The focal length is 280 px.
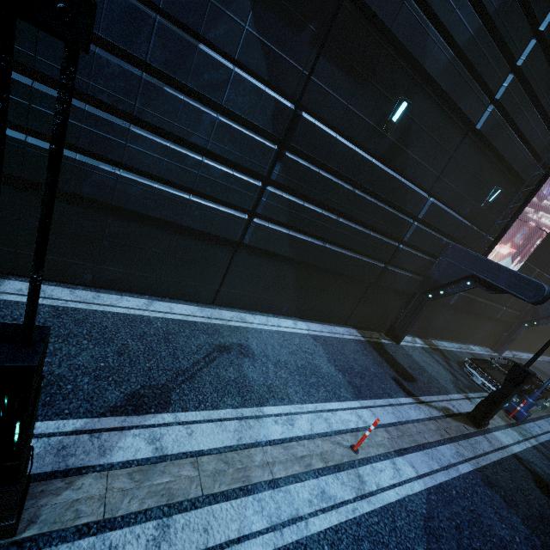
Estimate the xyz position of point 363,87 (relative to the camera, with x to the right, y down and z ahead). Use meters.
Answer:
(2.28, -4.82, 7.06)

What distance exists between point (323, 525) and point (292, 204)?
22.4 feet

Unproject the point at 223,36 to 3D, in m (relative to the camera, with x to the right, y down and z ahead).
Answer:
(-1.03, -4.75, 5.47)

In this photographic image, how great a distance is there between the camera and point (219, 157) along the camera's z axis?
6426 millimetres

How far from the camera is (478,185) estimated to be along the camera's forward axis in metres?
10.7

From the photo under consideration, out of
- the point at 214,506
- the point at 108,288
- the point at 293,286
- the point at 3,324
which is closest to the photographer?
the point at 3,324

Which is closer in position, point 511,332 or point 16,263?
point 16,263

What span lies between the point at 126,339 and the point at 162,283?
203 cm

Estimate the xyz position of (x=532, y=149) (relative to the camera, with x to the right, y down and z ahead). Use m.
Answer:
(9.89, -4.84, 10.56)

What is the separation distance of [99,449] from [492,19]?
1288 centimetres

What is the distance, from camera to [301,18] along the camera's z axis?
5.82 meters

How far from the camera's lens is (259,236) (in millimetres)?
7816

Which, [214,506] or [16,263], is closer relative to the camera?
[214,506]

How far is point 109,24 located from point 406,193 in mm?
8592

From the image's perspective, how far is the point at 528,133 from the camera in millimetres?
9977

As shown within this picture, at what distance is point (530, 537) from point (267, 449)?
20.7 feet

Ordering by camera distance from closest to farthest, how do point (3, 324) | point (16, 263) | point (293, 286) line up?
point (3, 324) < point (16, 263) < point (293, 286)

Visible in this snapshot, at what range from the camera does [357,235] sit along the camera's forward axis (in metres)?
9.22

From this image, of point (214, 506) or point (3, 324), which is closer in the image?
point (3, 324)

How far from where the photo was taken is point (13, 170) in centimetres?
510

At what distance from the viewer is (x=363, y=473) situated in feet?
18.4

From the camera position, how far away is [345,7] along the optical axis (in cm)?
603

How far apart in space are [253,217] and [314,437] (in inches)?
219
